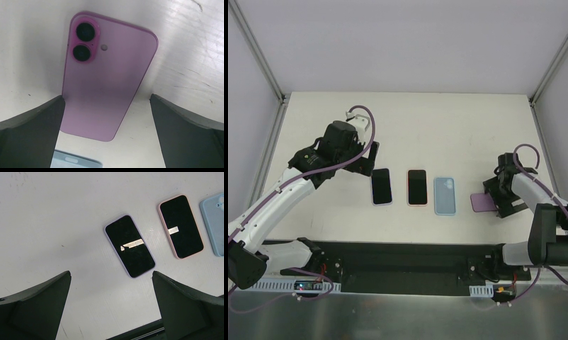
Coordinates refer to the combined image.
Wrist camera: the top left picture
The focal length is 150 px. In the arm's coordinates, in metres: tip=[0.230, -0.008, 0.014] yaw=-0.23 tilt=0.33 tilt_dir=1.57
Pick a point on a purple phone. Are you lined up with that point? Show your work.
Purple phone: pixel (106, 89)
Going straight down, the gripper lands at: (107, 97)
Gap right in the picture ≈ 0.000 m
Gap up in the picture ≈ 0.010 m
Picture right, in the arm's axes = (cos(yaw), sin(yaw)) = (cos(-0.23), sin(-0.23)) = (0.974, -0.228)
Picture up, in the arm's axes = (-sin(yaw), cos(yaw)) = (0.228, 0.974)
Move = gap right * picture right + gap up * picture up = 0.000 * (0.974, -0.228) + 0.010 * (0.228, 0.974) = (0.002, 0.010) m
Goal = tip + move = (0.230, -0.008) + (0.002, 0.010) = (0.232, 0.002) m
Length of the move = sqrt(0.002^2 + 0.010^2) = 0.010 m
Lined up (within 0.02 m)? 0.010 < 0.02, so yes
